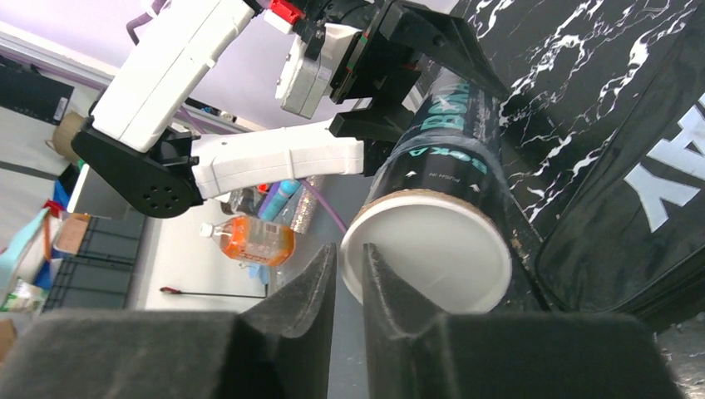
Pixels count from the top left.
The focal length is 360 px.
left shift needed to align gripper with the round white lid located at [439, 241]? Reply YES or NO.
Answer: NO
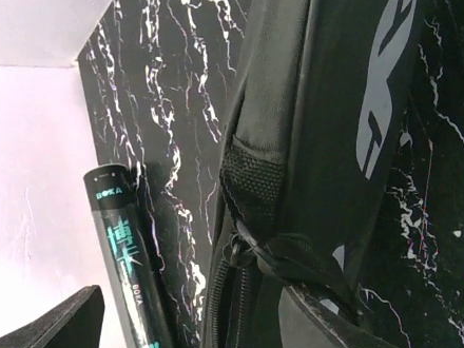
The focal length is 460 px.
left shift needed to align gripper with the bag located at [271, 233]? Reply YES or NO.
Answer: NO
